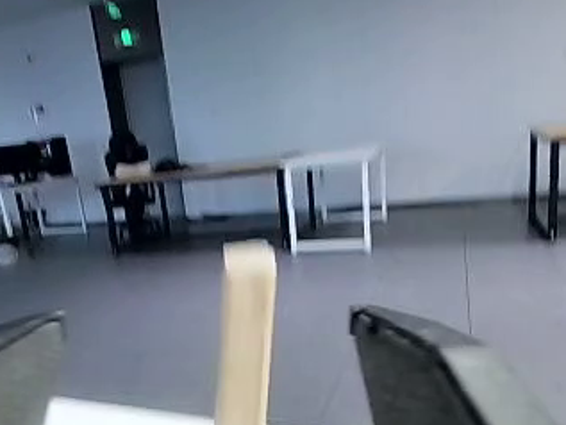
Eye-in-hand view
what is distance of the point at (422, 334) to the camera
Measure in millimetres. Just the number. Answer: 79
How far off is the point at (382, 388) from whoever took this picture (millimetres)? Just the number. Answer: 87
What is the depth value of the point at (441, 397) (millimetres)? Just the number. Answer: 69
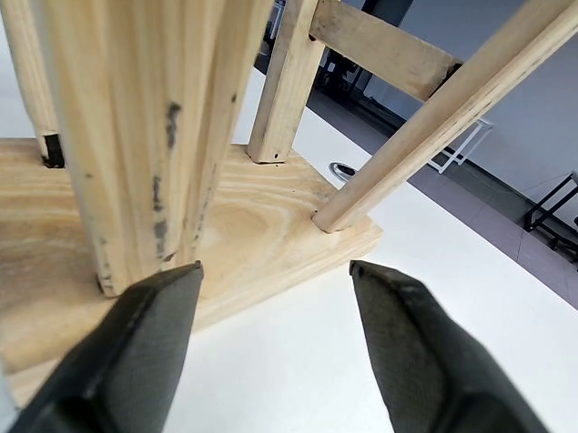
what is distance of the point at (263, 408) to the camera
Measure in millimetres. Just the number. Answer: 130
How far off is the point at (222, 397) from whoever took this picture (millimetres)? Just the number. Answer: 126
What is the depth value of the point at (308, 203) (millimetres)? Just the number. Answer: 246
